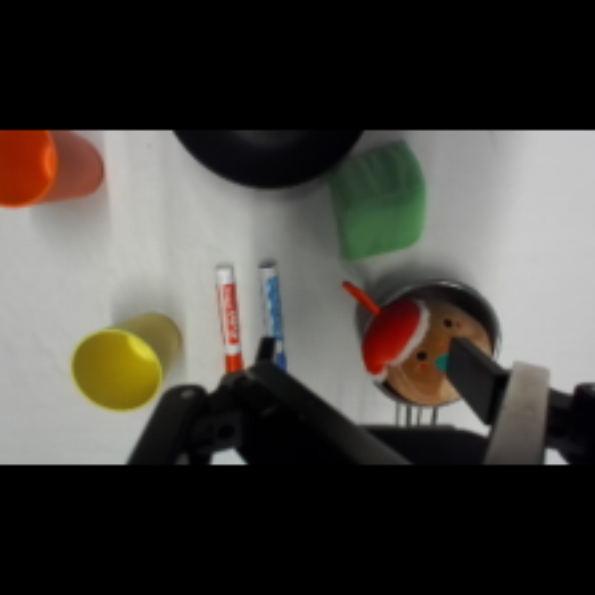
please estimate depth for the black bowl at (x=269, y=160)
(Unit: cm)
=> 29.1 cm
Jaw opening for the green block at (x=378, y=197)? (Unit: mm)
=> 75 mm
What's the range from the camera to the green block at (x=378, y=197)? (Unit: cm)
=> 27.9 cm
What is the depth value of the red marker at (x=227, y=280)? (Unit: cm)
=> 32.8 cm
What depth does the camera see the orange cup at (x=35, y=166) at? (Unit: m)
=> 0.294 m
